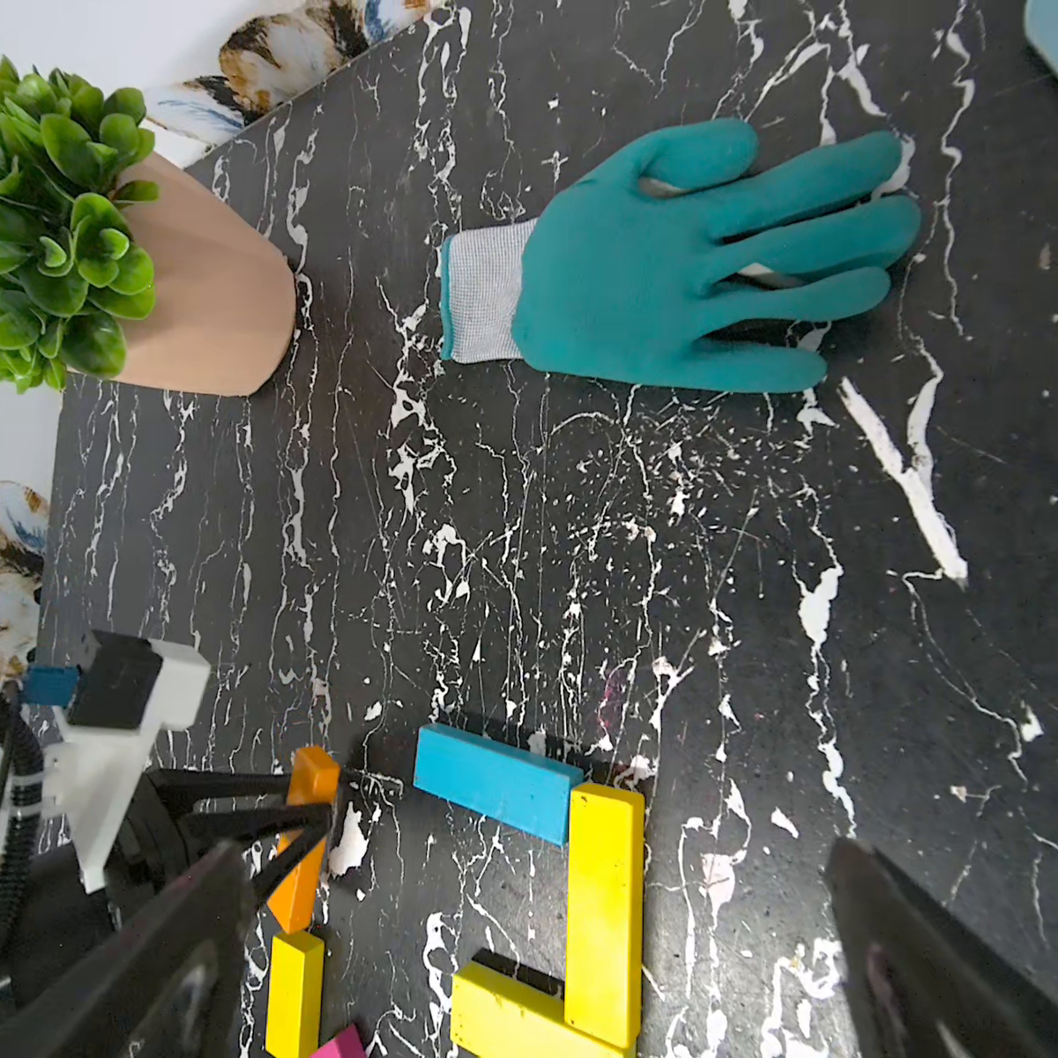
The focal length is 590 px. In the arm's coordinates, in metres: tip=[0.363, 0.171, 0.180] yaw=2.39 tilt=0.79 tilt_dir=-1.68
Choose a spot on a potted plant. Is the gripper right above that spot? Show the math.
Potted plant: at (154, 295)
Spot straight below the gripper: (768, 729)
Offset right in the image ≈ -0.284 m
Offset up in the image ≈ 0.200 m
Image right, in the arm's axes = (cos(yaw), sin(yaw)) = (cos(2.39), sin(2.39)) = (-0.731, 0.683)
Image up, in the arm's axes = (-sin(yaw), cos(yaw)) = (-0.683, -0.731)
Move = offset right · image right + offset up · image up = -0.284 · (-0.731, 0.683) + 0.200 · (-0.683, -0.731) = (0.071, -0.340) m
Goal = tip + move = (0.363, 0.171) + (0.071, -0.340) = (0.434, -0.169) m
Distance to move = √(0.071² + (-0.340)²) = 0.347 m
Lined up (within 0.02 m)? 0.347 ≥ 0.02, so no
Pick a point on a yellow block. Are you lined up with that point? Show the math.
Yellow block: at (607, 813)
Spot straight below the gripper: (768, 729)
Offset right in the image ≈ -0.064 m
Offset up in the image ≈ -0.037 m
Image right, in the arm's axes = (cos(yaw), sin(yaw)) = (cos(2.39), sin(2.39)) = (-0.731, 0.683)
Image up, in the arm's axes = (-sin(yaw), cos(yaw)) = (-0.683, -0.731)
Move = offset right · image right + offset up · image up = -0.064 · (-0.731, 0.683) + (-0.037) · (-0.683, -0.731) = (0.072, -0.017) m
Goal = tip + move = (0.363, 0.171) + (0.072, -0.017) = (0.435, 0.154) m
Distance to move = √(0.072² + (-0.017)²) = 0.074 m
Lined up (within 0.02 m)? 0.074 ≥ 0.02, so no
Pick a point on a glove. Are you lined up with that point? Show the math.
Glove: at (601, 288)
Spot straight below the gripper: (768, 729)
Offset right in the image ≈ -0.058 m
Offset up in the image ≈ 0.178 m
Image right, in the arm's axes = (cos(yaw), sin(yaw)) = (cos(2.39), sin(2.39)) = (-0.731, 0.683)
Image up, in the arm's axes = (-sin(yaw), cos(yaw)) = (-0.683, -0.731)
Move = offset right · image right + offset up · image up = -0.058 · (-0.731, 0.683) + 0.178 · (-0.683, -0.731) = (-0.079, -0.170) m
Goal = tip + move = (0.363, 0.171) + (-0.079, -0.170) = (0.284, 0.001) m
Distance to move = √((-0.079)² + (-0.170)²) = 0.187 m
Lined up (within 0.02 m)? 0.187 ≥ 0.02, so no
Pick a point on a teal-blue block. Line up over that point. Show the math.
Teal-blue block: at (490, 777)
Spot straight below the gripper: (768, 729)
Offset right in the image ≈ -0.126 m
Offset up in the image ≈ -0.030 m
Image right, in the arm's axes = (cos(yaw), sin(yaw)) = (cos(2.39), sin(2.39)) = (-0.731, 0.683)
Image up, in the arm's axes = (-sin(yaw), cos(yaw)) = (-0.683, -0.731)
Move = offset right · image right + offset up · image up = -0.126 · (-0.731, 0.683) + (-0.030) · (-0.683, -0.731) = (0.113, -0.064) m
Goal = tip + move = (0.363, 0.171) + (0.113, -0.064) = (0.476, 0.107) m
Distance to move = √(0.113² + (-0.064)²) = 0.130 m
Lined up to begin with (within 0.02 m)? 0.130 ≥ 0.02, so no
